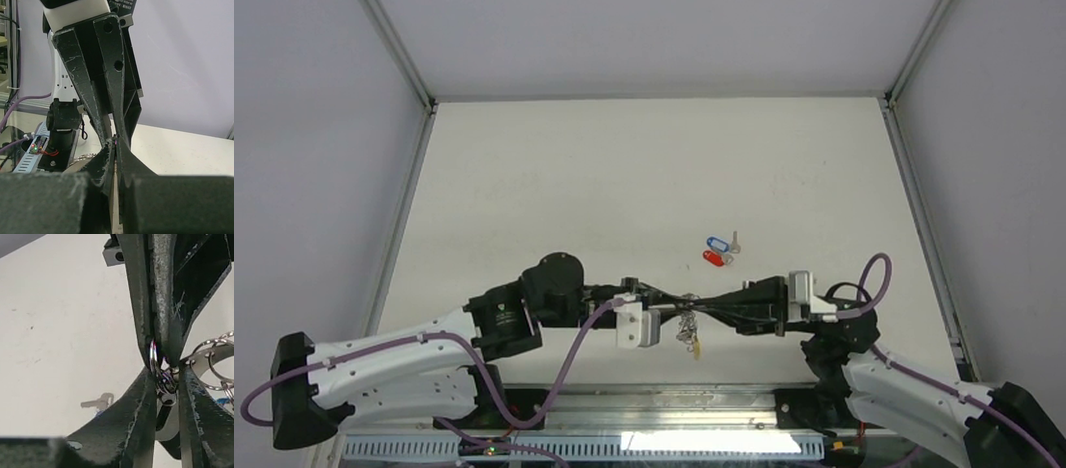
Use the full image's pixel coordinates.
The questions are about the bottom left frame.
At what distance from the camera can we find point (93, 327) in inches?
22.40

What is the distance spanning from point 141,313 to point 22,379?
50.7 centimetres

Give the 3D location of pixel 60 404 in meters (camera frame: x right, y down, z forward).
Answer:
(-0.077, 0.073, 0.544)

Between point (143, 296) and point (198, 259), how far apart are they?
0.158ft

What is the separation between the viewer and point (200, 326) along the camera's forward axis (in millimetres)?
454

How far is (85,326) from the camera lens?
58.1cm

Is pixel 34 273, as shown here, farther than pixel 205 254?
Yes

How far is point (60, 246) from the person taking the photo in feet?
2.350

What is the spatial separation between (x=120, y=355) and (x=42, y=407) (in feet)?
0.465

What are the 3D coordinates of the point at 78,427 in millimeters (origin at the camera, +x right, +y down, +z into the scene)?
(-48, 98, 506)

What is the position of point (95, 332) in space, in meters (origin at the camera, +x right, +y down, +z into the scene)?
(-0.031, -0.027, 0.562)

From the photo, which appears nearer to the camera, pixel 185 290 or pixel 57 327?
pixel 185 290

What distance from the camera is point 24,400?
593 mm

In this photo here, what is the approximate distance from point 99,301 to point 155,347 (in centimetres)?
45.9

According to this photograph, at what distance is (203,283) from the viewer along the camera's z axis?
0.170m

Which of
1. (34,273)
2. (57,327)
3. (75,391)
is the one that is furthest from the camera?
(34,273)

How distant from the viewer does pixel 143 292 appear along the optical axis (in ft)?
0.451

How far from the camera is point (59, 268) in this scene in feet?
2.259

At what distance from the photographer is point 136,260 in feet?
0.457

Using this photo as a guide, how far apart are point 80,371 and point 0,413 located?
0.517ft

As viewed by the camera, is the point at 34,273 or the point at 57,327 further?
the point at 34,273

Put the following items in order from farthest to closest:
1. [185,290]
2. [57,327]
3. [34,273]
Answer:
[34,273]
[57,327]
[185,290]

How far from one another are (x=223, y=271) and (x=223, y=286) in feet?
0.972
